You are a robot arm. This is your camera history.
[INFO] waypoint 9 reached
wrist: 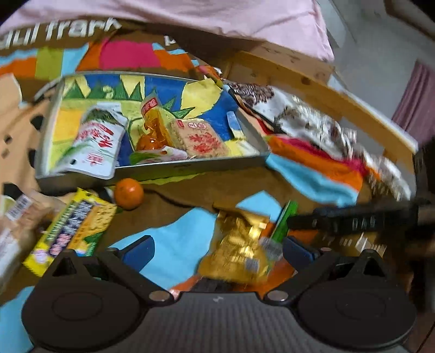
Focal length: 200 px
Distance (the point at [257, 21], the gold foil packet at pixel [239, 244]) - 70 centimetres
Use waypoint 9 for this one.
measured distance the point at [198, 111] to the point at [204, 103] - 4 centimetres
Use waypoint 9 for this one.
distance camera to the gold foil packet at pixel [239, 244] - 19 centimetres
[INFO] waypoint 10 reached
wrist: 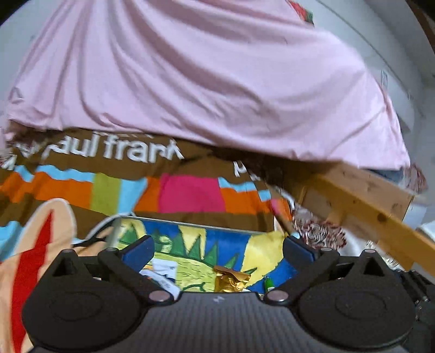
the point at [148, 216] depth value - 38 centimetres
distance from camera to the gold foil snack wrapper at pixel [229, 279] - 32 centimetres
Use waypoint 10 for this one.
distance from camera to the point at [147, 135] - 50 centimetres
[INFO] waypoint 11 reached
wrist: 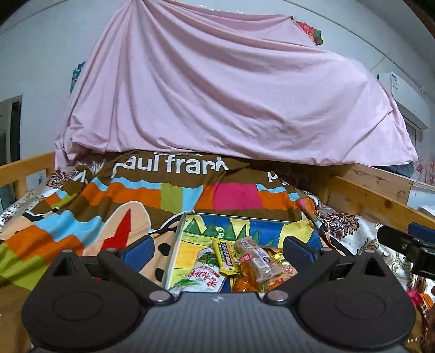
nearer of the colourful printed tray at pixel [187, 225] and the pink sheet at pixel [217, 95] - the colourful printed tray
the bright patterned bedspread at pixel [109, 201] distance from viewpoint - 46 centimetres
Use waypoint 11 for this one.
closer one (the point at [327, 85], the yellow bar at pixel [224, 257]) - the yellow bar at pixel [224, 257]
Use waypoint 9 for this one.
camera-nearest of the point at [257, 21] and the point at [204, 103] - the point at [204, 103]
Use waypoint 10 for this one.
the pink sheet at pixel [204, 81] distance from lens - 50 centimetres
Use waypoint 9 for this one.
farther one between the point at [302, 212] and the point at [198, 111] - the point at [198, 111]
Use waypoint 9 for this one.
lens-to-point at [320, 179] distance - 30 centimetres
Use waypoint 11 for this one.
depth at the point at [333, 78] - 59 centimetres
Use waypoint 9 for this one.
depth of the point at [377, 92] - 159 centimetres
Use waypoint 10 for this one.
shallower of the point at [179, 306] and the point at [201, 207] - the point at [179, 306]
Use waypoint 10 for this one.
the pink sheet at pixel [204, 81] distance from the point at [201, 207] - 35 centimetres
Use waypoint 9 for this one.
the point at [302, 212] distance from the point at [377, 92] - 245 centimetres
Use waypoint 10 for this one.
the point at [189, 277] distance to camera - 32 centimetres
